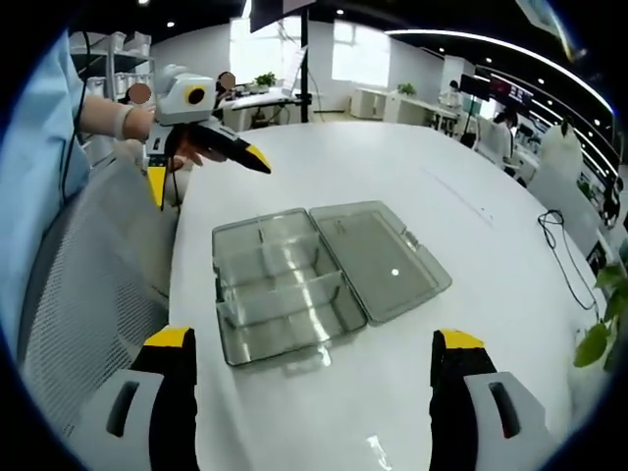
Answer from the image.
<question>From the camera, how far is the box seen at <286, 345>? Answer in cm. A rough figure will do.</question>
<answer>18 cm.</answer>
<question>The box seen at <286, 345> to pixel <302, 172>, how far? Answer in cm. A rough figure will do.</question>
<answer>Roughly 34 cm.</answer>
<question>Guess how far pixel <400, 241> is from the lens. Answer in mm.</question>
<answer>243 mm, roughly.</answer>
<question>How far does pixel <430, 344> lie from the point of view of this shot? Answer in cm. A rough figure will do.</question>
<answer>The camera is 17 cm from pixel <430, 344>.</answer>
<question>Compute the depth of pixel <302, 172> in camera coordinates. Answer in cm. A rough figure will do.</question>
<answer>The depth is 42 cm.</answer>
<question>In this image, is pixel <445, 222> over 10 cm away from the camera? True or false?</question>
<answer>true</answer>
